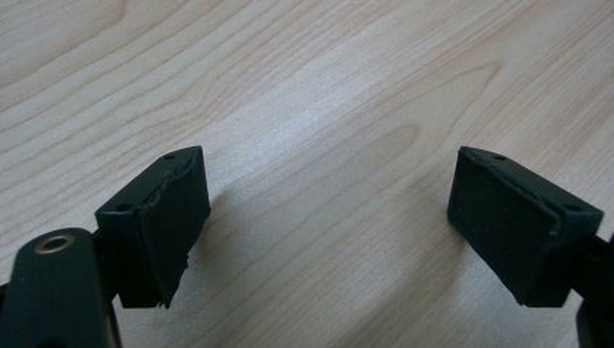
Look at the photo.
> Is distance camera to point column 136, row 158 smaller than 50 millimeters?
No
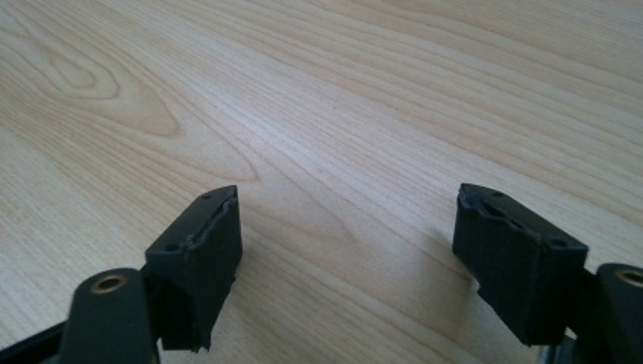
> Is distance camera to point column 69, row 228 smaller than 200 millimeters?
Yes
